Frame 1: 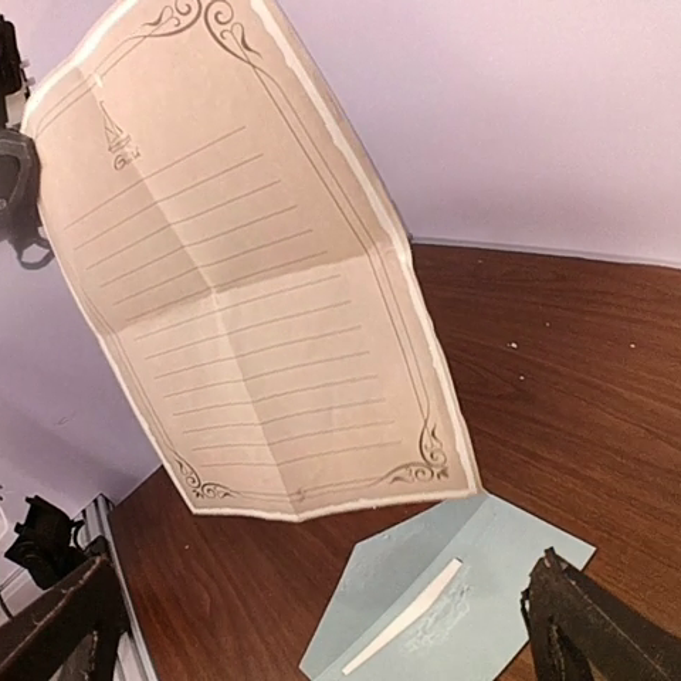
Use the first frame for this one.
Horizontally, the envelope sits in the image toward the right.
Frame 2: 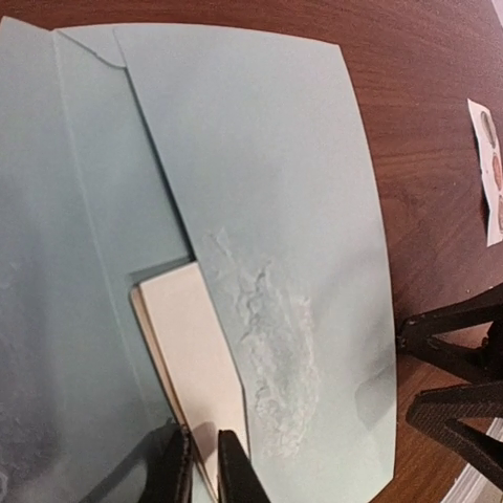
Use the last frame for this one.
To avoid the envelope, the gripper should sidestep right.
